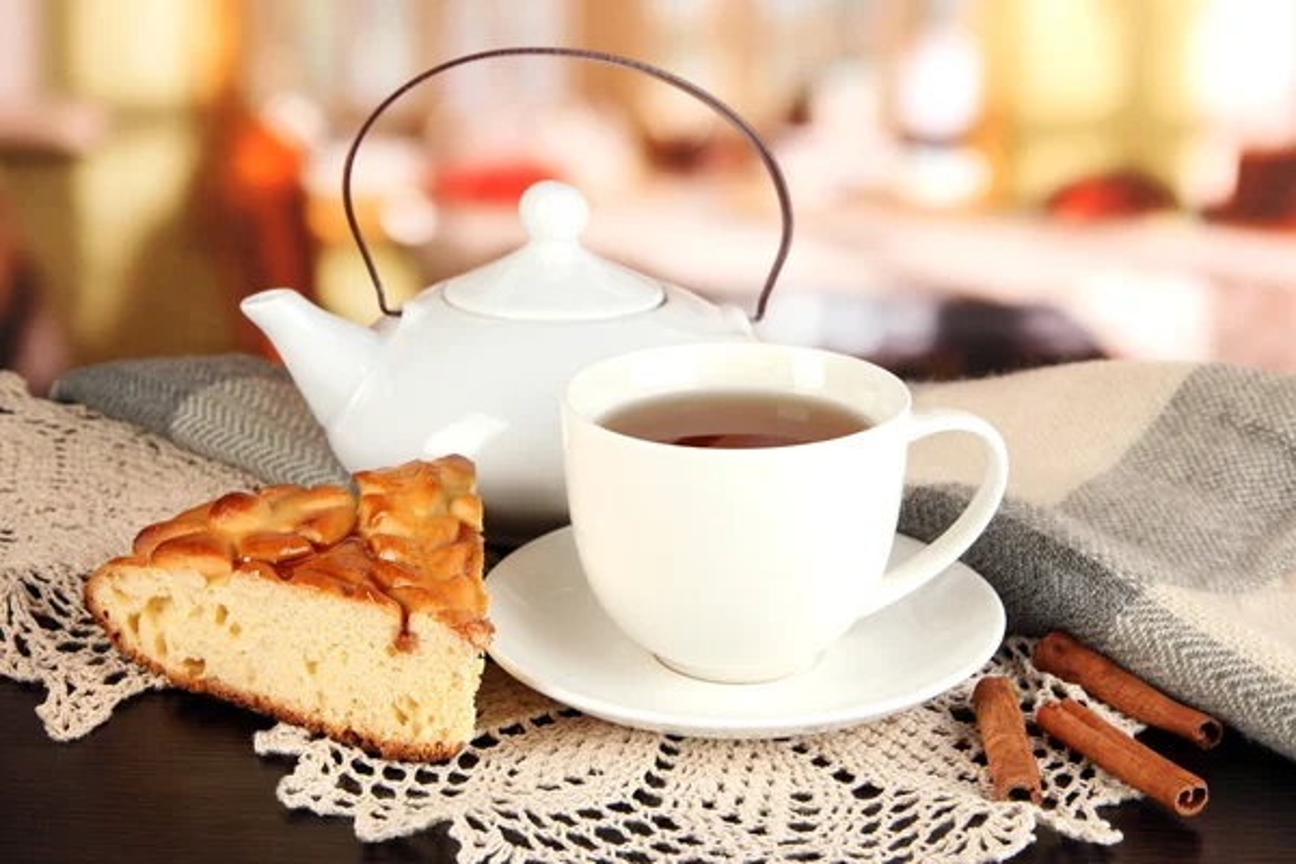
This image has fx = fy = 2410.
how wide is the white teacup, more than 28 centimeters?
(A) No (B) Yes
A

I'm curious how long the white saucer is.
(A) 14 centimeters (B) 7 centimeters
A

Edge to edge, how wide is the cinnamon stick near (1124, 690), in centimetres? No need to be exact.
1 centimeter

